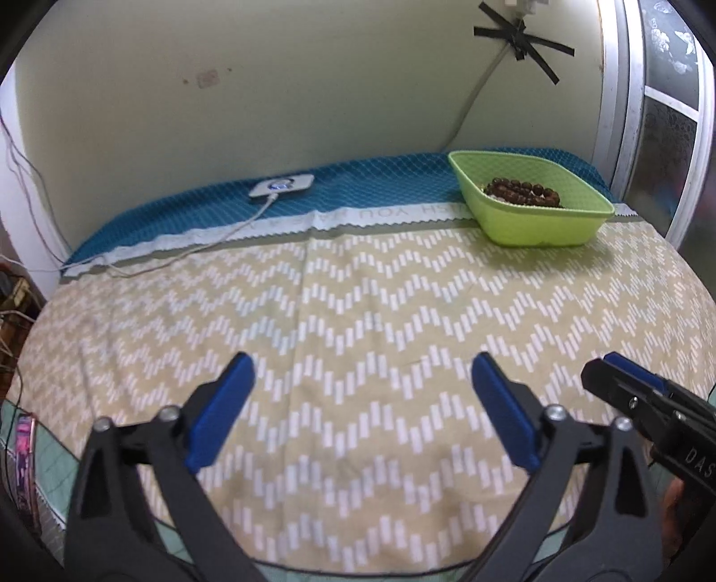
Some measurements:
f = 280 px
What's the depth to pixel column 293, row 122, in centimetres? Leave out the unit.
36.9

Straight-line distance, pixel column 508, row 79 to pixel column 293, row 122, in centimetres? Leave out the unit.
37.2

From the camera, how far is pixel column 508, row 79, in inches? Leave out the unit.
12.7

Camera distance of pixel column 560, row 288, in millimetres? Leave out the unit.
197

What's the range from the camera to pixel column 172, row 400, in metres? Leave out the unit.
0.158

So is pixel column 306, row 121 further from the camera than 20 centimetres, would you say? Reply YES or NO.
YES

